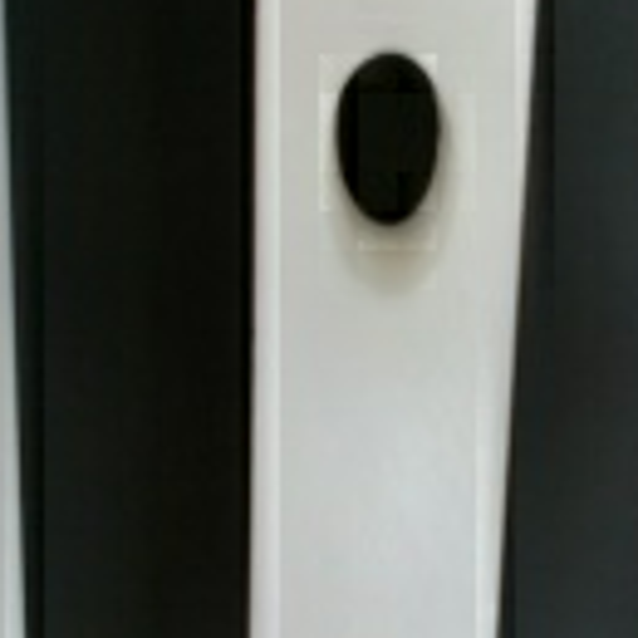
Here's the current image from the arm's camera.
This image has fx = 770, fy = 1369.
Along the camera's viewing axis, point 56,527 is 0.129 metres out.
Relative to the camera, point 105,355 sits at a depth of 0.125 metres.
The range from the camera to point 66,95 is 0.120 metres.
